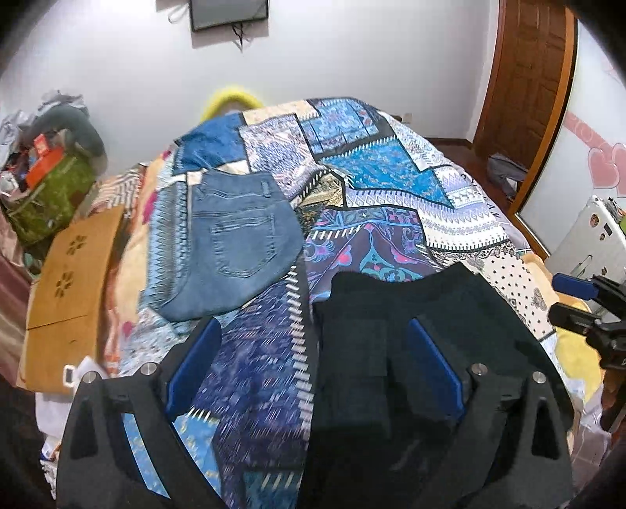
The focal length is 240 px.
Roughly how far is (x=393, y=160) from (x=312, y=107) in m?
0.301

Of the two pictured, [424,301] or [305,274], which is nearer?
[424,301]

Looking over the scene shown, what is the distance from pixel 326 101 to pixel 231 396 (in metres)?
0.755

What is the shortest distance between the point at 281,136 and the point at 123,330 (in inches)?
22.88

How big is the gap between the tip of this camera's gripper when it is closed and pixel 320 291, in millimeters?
139

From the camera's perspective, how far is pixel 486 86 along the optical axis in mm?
1363

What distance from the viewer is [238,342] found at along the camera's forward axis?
255 millimetres

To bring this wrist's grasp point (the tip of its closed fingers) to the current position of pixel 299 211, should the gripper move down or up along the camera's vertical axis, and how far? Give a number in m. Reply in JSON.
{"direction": "up", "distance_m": 0.111}

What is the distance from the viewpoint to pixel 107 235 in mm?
439

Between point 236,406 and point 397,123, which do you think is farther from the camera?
point 397,123

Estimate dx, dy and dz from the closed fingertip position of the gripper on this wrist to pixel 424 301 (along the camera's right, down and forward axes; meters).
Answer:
(0.107, 0.013, 0.082)

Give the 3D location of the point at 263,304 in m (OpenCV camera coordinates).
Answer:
(-0.063, 0.065, 0.289)

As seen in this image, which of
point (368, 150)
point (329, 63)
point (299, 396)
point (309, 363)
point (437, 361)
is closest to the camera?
point (437, 361)

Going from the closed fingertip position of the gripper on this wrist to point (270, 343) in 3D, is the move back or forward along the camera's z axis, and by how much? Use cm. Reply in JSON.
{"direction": "forward", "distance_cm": 10.5}

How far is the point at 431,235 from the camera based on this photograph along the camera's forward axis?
363 millimetres

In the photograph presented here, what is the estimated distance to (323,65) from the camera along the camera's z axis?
3.687ft

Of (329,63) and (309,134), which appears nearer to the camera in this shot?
(309,134)

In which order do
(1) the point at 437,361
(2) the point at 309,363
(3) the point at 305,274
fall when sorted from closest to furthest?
(1) the point at 437,361 → (2) the point at 309,363 → (3) the point at 305,274

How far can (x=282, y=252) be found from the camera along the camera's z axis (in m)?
0.363

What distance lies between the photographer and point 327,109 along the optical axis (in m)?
0.612

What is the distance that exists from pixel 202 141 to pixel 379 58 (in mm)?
1354

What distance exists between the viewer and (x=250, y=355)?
233mm

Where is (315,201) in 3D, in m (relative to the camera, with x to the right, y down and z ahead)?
(0.002, -0.090, 0.420)

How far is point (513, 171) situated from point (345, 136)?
1.622 meters

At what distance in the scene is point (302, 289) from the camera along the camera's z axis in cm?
28.0

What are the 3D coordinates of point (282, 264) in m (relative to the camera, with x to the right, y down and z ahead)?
(-0.045, 0.016, 0.341)

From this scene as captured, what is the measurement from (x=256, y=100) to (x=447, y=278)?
1405 millimetres
